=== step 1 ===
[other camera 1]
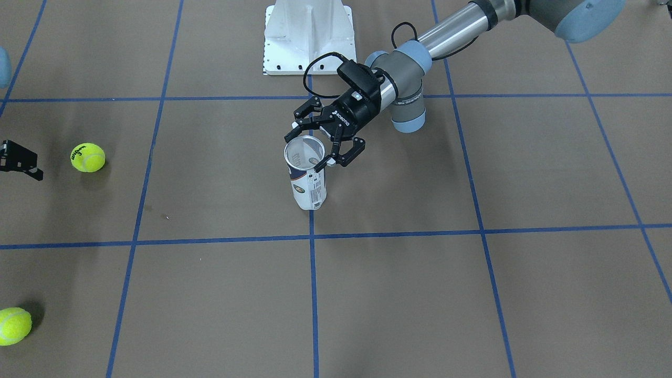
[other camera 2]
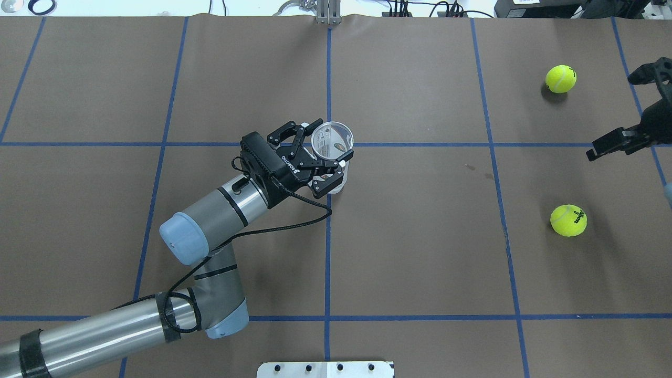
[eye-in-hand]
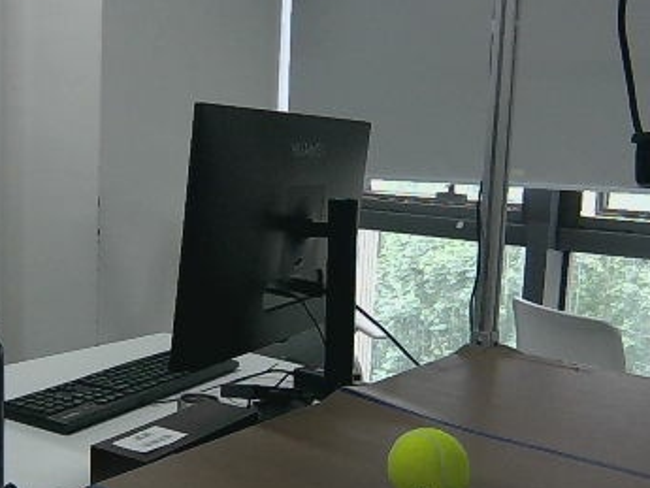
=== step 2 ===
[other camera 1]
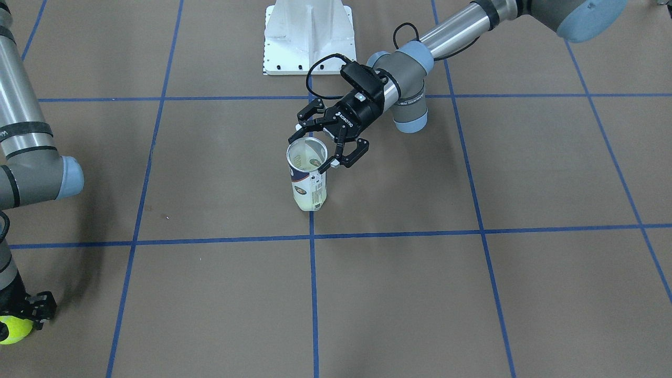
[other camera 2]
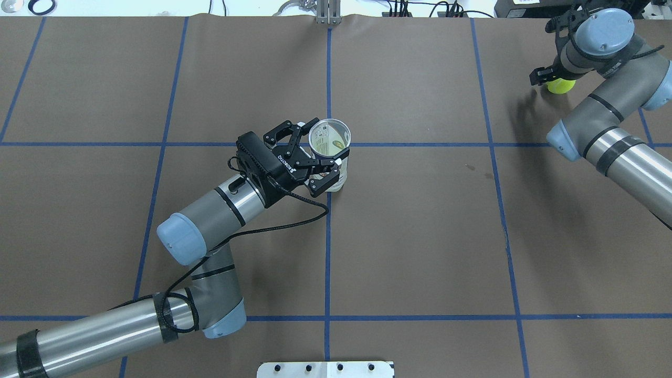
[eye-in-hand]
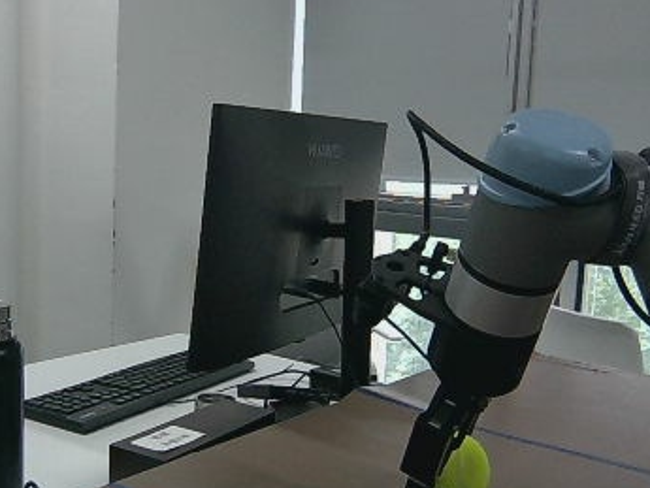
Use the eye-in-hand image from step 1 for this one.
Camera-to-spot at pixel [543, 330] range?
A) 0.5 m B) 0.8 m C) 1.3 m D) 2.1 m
D
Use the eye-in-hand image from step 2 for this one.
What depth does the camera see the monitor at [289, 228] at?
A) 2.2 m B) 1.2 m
B
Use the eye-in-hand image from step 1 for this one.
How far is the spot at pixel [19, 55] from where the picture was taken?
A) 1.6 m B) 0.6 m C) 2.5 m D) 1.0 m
C
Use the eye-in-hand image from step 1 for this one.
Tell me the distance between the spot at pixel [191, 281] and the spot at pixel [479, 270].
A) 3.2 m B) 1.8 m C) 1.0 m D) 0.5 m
D
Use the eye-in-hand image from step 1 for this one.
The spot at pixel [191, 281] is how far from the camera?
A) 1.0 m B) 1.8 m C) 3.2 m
A
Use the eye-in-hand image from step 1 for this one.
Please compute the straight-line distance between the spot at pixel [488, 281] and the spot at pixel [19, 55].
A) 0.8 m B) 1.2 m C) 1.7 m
C
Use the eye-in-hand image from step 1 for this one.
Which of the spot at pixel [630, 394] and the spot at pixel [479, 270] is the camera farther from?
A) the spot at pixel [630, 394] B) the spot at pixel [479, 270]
B
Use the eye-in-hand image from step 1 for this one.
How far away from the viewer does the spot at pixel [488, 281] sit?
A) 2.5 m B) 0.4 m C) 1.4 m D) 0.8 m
C
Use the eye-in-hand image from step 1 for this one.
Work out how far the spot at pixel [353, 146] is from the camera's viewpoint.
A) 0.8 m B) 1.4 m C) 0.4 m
B
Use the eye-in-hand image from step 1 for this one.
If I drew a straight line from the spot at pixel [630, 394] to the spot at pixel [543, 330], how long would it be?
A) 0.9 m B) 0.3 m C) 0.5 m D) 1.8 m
A
